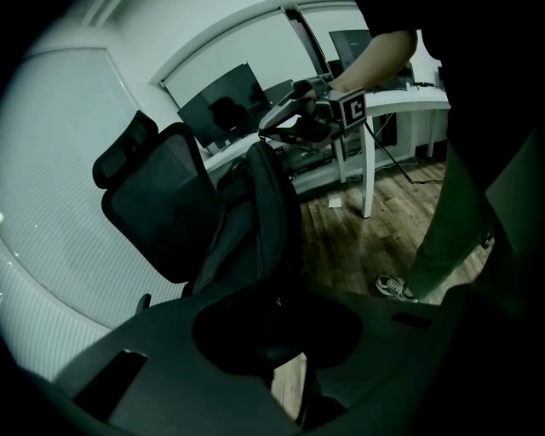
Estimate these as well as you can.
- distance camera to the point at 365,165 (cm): 62.9
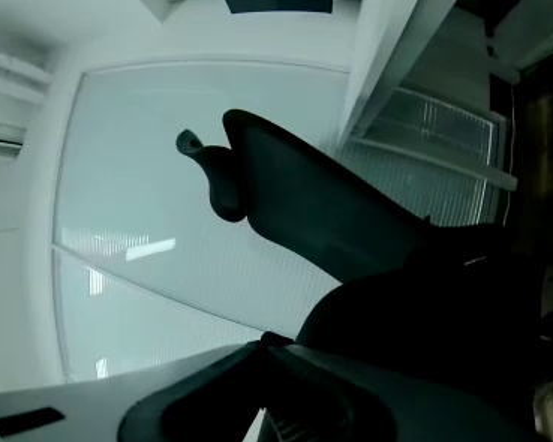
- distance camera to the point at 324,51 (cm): 87.5
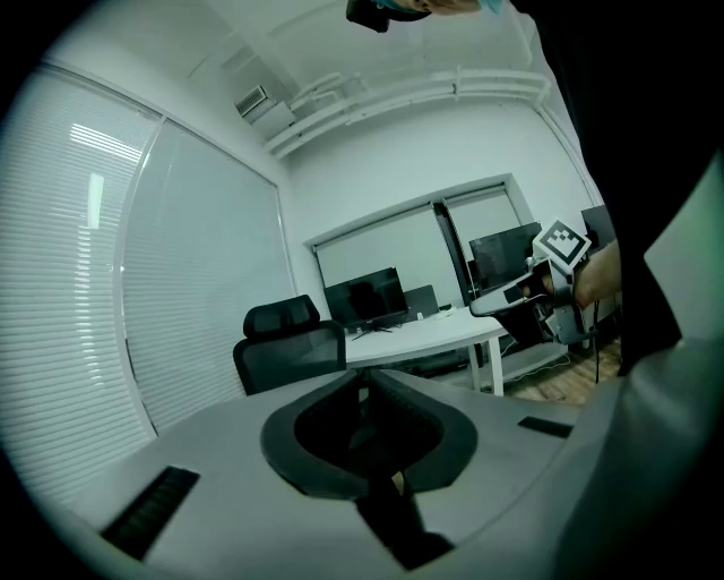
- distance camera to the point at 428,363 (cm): 197.9
